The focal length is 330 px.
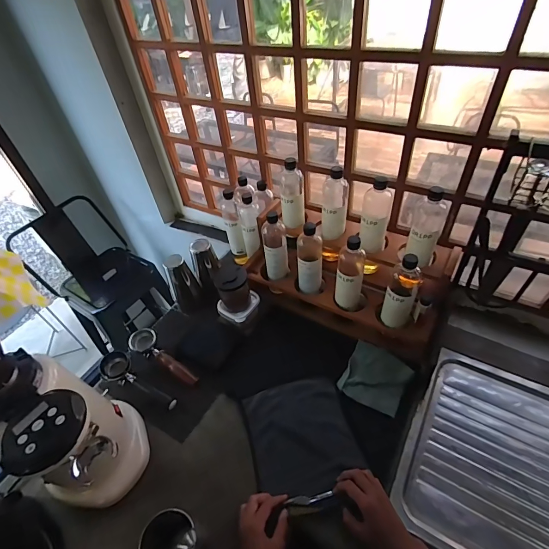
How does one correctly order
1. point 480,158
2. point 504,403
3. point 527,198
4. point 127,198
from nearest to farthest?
1. point 527,198
2. point 480,158
3. point 504,403
4. point 127,198

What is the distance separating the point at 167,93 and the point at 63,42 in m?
0.317

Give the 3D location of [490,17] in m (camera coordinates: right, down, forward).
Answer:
(0.694, -0.828, 1.059)

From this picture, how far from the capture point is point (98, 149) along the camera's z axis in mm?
1284

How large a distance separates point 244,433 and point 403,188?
27.38 inches

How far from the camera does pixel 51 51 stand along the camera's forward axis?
1.043m

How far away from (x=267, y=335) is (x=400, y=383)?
1.366ft

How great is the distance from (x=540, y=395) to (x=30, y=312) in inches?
109.60

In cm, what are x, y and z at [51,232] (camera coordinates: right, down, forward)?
(-93.8, -17.7, 138.1)

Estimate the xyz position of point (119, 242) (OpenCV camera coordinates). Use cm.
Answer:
(-70.2, -14.3, 149.1)

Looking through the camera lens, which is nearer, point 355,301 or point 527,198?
point 527,198

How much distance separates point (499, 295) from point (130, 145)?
123.9 cm

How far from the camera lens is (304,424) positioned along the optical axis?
0.770m

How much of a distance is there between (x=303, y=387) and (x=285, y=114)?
2.295 feet

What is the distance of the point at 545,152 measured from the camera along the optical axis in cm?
62.6

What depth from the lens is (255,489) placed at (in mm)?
688

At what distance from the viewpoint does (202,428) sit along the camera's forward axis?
2.553 ft

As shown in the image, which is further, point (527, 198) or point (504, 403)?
point (504, 403)

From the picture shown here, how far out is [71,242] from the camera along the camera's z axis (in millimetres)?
1432

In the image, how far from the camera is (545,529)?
0.622 meters

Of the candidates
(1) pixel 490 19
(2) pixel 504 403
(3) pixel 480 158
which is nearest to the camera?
(3) pixel 480 158

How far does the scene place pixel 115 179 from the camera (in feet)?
4.490

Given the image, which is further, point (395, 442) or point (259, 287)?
point (259, 287)
